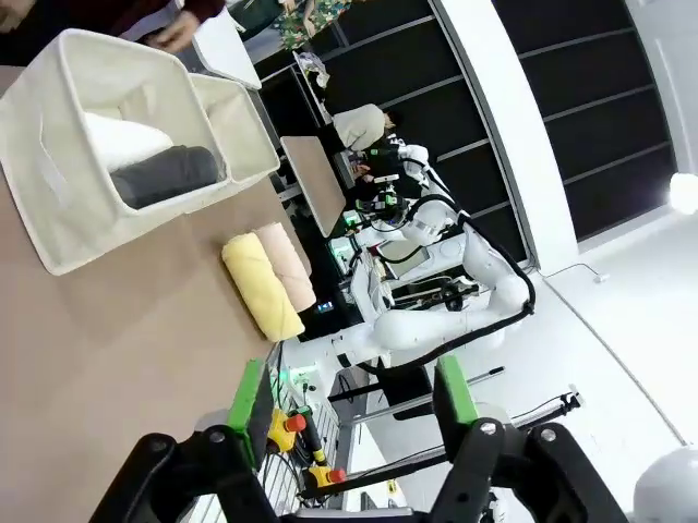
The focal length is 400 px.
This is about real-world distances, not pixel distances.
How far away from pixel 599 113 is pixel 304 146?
3552mm

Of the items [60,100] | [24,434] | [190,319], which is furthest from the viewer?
[190,319]

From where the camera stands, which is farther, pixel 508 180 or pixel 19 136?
pixel 508 180

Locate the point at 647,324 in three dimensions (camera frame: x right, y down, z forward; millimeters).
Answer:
(2636, 500, 2763)

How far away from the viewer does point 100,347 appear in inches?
14.66

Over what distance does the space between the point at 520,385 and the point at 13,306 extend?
3.390m

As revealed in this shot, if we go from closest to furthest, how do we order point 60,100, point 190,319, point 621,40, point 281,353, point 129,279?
point 60,100 → point 129,279 → point 190,319 → point 281,353 → point 621,40

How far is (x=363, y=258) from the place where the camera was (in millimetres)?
2560

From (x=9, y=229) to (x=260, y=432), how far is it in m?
0.369

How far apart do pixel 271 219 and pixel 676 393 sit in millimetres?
2928

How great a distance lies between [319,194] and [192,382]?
172.4 cm

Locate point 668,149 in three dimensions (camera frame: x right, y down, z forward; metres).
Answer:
(4.018, -1.480, 3.644)

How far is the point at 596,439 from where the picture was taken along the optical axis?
2.166 metres

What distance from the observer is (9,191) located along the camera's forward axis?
30.0 cm

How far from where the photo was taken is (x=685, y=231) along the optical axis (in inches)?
135.57

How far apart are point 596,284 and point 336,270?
3.113m

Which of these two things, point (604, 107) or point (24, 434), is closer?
point (24, 434)

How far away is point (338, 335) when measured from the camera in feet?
3.594

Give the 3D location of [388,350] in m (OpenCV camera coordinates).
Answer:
(0.110, 0.225, 1.058)

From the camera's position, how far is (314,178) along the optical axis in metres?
2.170

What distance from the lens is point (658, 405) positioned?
204.7 cm

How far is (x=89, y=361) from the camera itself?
0.351 meters

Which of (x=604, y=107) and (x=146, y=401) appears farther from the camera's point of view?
(x=604, y=107)
